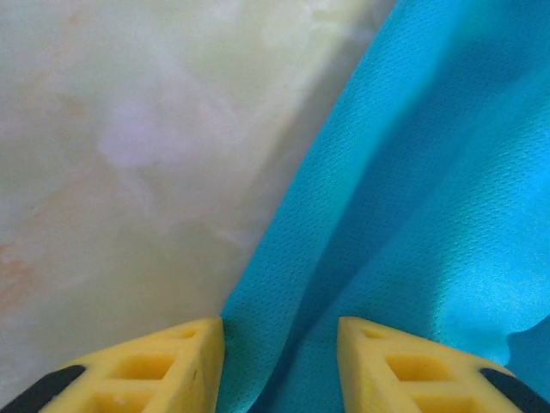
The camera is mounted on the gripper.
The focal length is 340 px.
### I'd like the distance from the camera to the spot at pixel (347, 274). Tell me briefly.
3.7in or so.

### What's the depth of the spot at pixel (258, 69) in this frame? Answer in a sentence.
That's 3.3in.

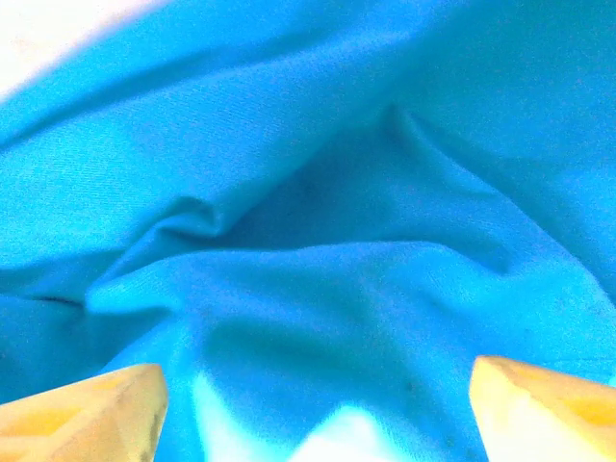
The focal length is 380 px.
### I'd like the distance from the camera to the spot at pixel (390, 169). Tell me briefly.
6.2in or so.

### What's the depth of the spot at pixel (124, 398) in this frame? Answer in a sentence.
That's 3.0in.

